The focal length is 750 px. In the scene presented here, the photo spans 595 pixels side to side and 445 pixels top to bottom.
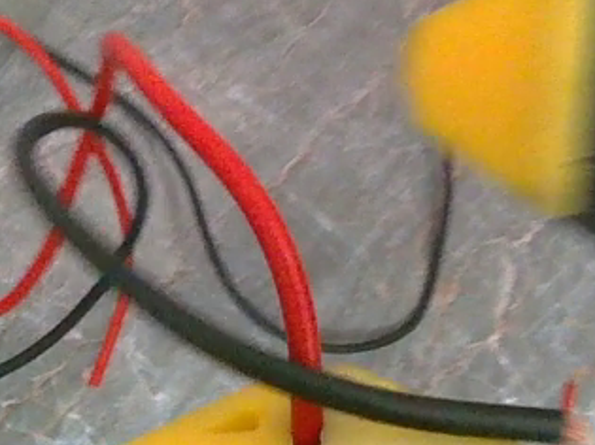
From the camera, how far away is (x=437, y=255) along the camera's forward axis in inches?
10.78

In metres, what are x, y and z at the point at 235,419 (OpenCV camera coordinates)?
(-0.007, 0.021, 0.081)

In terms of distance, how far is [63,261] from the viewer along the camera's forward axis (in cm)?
22.9

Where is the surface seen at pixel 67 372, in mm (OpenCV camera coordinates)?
(-68, 44, 225)

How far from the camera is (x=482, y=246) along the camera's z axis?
11.07 inches

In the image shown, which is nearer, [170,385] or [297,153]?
[170,385]

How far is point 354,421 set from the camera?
0.261ft

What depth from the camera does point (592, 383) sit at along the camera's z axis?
0.287m

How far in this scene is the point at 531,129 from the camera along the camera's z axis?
3.63 inches

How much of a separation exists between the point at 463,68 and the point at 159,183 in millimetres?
156

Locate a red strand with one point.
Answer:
[274,234]

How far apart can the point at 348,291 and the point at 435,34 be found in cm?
16.0

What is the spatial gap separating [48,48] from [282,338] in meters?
0.122

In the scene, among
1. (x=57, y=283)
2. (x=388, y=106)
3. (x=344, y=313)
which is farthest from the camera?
(x=388, y=106)

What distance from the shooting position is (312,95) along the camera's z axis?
0.268 metres

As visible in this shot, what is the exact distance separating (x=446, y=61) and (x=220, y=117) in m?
0.156

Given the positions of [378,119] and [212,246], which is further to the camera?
[378,119]

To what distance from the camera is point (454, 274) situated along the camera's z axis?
275 mm
